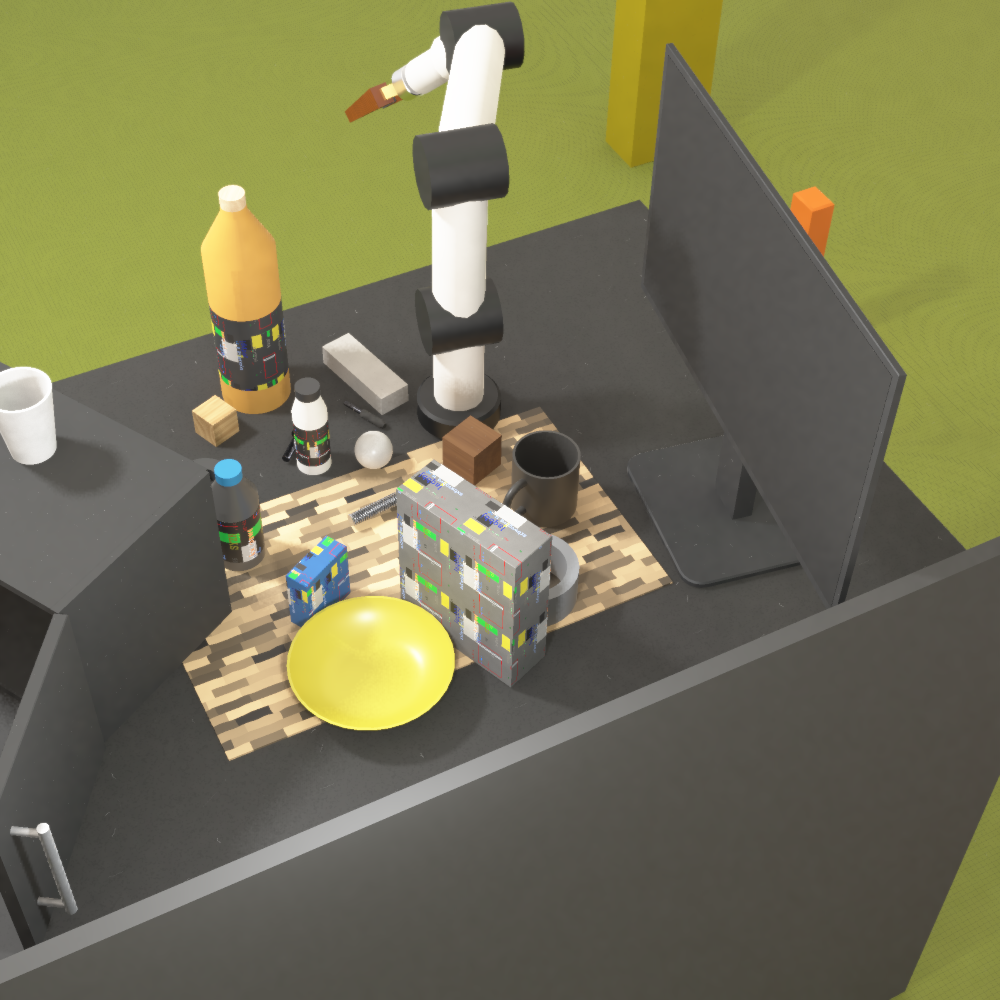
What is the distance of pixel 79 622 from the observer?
1589mm

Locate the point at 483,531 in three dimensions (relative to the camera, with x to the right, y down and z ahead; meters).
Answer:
(-0.017, 0.032, 1.667)

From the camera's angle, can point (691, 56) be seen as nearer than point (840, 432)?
No

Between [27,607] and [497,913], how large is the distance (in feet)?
2.088

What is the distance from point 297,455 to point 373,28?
2620 millimetres

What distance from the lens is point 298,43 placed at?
4.262m

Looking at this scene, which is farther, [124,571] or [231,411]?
[231,411]

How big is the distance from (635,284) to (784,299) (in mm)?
629

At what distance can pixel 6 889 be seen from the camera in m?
1.470

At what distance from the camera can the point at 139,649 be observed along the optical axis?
5.603ft

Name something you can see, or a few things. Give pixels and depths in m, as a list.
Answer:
- bottle (245, 307): 1.941 m

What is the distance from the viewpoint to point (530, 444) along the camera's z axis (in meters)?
1.944

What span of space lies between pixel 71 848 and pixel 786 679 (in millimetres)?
730

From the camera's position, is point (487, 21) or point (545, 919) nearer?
point (545, 919)

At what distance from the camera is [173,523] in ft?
5.452

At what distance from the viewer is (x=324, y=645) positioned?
180.1cm

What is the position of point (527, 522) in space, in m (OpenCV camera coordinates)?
(0.028, 0.023, 1.676)

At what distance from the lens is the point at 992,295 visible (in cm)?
361.7
